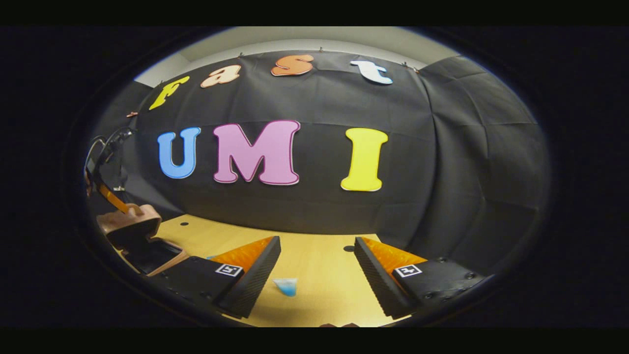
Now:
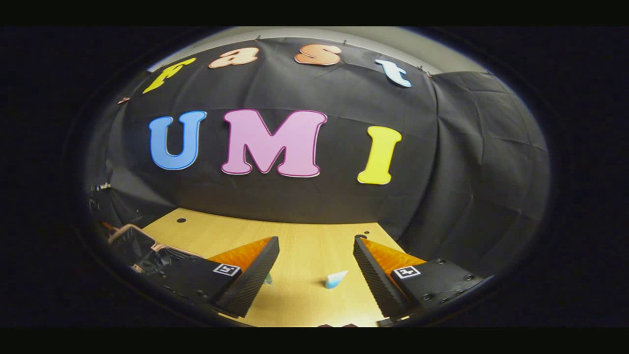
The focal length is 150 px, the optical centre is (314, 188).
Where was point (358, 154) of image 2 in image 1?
[339, 159]
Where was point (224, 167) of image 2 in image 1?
[215, 176]
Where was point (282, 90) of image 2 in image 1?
[260, 104]
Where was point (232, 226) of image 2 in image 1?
[225, 231]
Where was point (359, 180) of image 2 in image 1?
[344, 187]
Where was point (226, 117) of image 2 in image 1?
[215, 131]
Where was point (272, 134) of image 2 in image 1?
[252, 145]
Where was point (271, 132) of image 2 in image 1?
[251, 143]
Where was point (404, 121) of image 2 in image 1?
[389, 121]
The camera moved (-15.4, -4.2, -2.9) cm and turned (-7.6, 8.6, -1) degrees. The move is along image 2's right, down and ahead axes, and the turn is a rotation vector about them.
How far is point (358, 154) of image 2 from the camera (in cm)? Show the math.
In image 1: (339, 159)
Lens distortion: too large to triangulate
Depth by eye ≈ 54.0 cm
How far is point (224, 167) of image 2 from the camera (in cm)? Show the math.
In image 1: (215, 176)
Lens distortion: too large to triangulate
Depth by eye ≈ 49.3 cm
